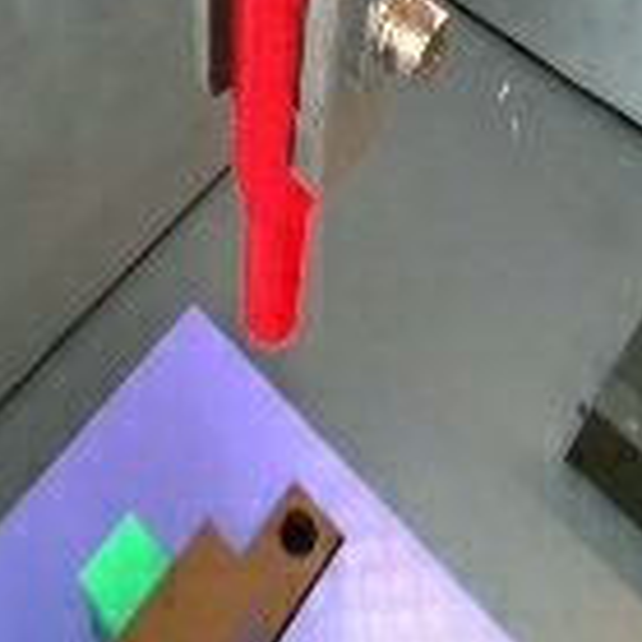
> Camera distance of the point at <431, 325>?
Relative to the camera, the point at <431, 325> sits at a depth of 495 millimetres.
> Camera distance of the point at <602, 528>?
Relative to the camera, the point at <602, 528> sits at a depth of 446 millimetres.
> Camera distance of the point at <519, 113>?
Relative to the camera, the point at <519, 113> sits at a depth of 590 millimetres.
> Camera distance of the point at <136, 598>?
Relative to the camera, the point at <136, 598> sits at a depth of 292 millimetres.
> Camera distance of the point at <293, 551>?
Relative to the camera, the point at <293, 551> sits at a depth of 378 millimetres.
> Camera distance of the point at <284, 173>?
Relative to the camera, the point at <284, 173> sits at a depth of 151 millimetres.
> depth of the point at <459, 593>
The camera is separated from the point at <459, 593> by 365 millimetres.
